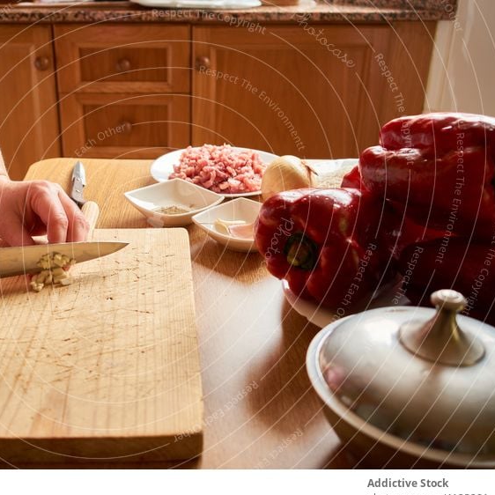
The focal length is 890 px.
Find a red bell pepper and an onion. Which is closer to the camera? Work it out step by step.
Red bell pepper: pixel (325, 243), depth ≈ 90.4 cm
Onion: pixel (285, 175), depth ≈ 111.5 cm
Depths: 90.4 < 111.5
Answer: red bell pepper
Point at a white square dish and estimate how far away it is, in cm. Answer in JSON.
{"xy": [172, 202], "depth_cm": 123.2}
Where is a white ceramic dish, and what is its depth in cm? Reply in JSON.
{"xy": [174, 158], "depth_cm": 136.8}
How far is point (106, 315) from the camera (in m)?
0.914
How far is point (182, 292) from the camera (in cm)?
95.1
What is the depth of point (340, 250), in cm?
90.0
